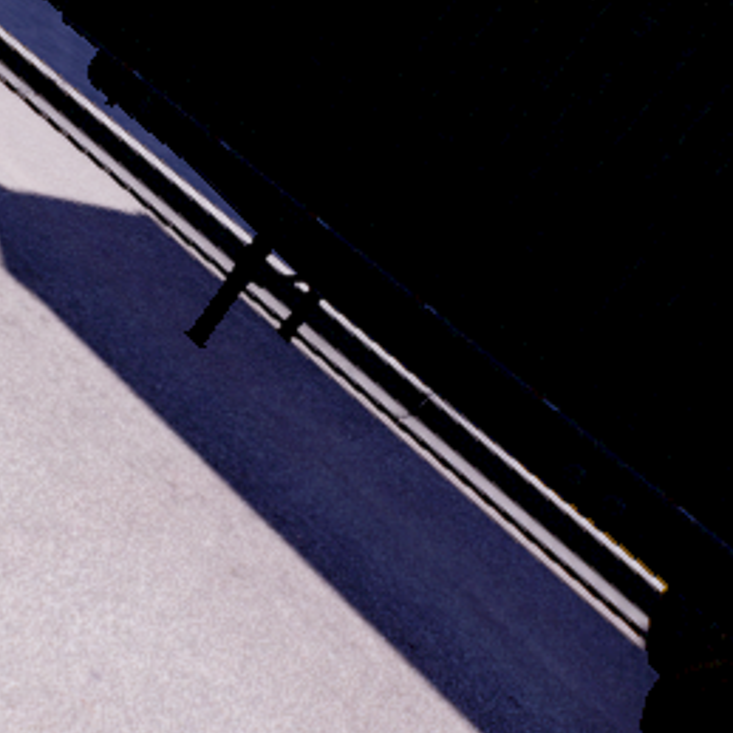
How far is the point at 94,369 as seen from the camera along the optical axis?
4684 millimetres

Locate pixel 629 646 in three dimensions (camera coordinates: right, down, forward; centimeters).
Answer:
(176, 195, 682)

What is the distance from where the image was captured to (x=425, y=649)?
464 cm

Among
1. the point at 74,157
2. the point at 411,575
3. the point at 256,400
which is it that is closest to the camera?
the point at 411,575

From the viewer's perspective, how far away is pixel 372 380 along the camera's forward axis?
8.01m

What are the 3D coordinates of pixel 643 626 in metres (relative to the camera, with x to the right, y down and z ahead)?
(1.95, 1.90, 7.19)

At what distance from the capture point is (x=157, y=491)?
409 centimetres

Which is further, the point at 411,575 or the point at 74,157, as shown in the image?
the point at 74,157

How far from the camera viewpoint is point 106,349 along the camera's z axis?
4992 mm

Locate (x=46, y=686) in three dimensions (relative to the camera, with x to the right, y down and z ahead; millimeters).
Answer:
(-991, 978, 2683)

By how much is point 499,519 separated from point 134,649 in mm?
4579

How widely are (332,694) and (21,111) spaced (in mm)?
6595

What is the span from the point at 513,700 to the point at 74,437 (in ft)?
8.51

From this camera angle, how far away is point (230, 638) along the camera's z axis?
356 centimetres

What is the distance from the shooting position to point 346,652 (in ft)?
13.4

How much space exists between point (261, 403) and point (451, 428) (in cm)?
239

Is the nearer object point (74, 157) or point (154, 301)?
point (154, 301)

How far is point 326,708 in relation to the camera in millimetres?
3628

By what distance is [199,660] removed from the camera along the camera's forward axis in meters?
3.31

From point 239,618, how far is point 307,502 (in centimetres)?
145

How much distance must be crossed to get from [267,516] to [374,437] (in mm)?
2390

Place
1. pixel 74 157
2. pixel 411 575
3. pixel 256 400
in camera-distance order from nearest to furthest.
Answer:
1. pixel 411 575
2. pixel 256 400
3. pixel 74 157
